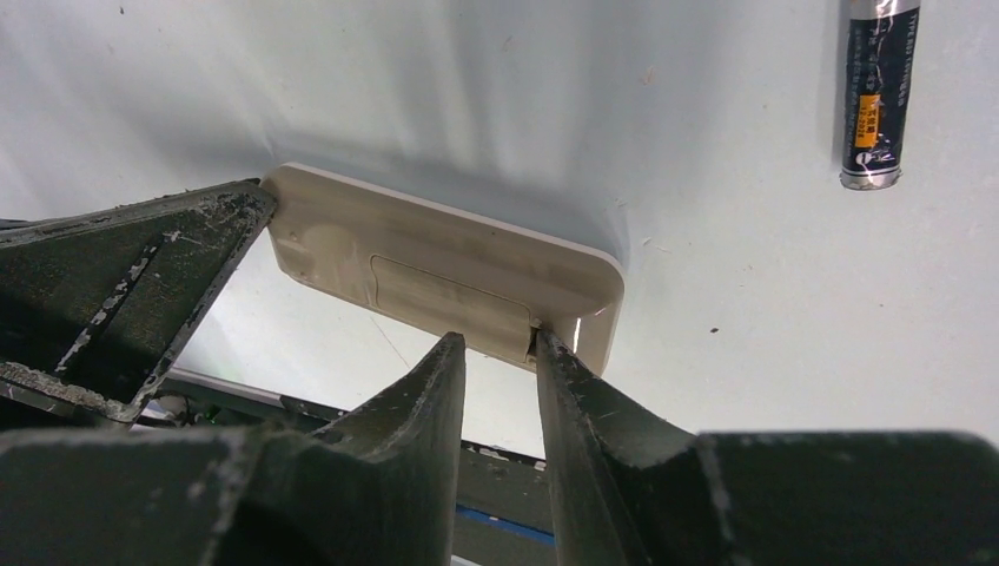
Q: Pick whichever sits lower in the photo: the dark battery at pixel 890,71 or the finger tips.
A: the finger tips
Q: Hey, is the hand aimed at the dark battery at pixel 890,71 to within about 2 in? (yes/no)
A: no
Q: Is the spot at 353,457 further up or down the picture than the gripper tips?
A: down
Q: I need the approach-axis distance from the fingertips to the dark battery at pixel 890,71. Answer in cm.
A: 0.7
